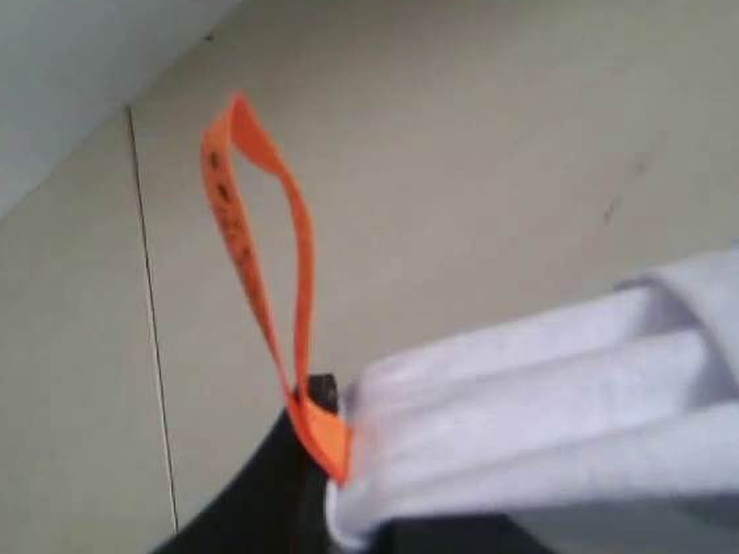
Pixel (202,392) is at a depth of forty-nine centimetres.
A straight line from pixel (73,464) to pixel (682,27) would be fifty-five centimetres long.
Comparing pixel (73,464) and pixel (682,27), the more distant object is pixel (73,464).
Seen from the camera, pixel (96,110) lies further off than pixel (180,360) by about fifteen centimetres.
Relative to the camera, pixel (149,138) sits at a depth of sixty-two centimetres.
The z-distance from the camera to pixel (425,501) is eight centimetres.
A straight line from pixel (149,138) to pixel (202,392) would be twenty-seven centimetres long.
